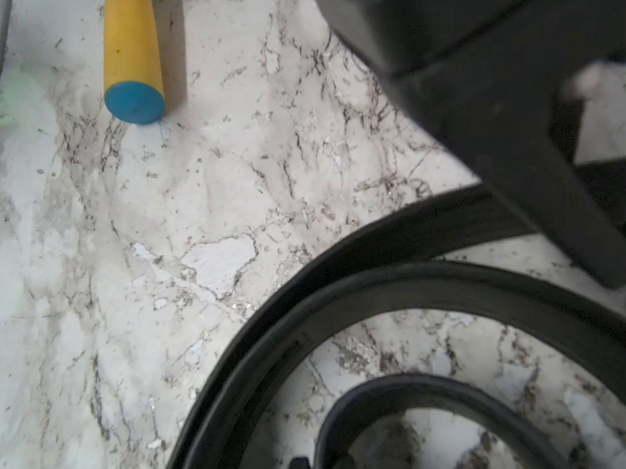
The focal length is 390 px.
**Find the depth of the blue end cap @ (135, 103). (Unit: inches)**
6.9 inches or so.

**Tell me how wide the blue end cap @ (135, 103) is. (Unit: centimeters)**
2.5 centimeters

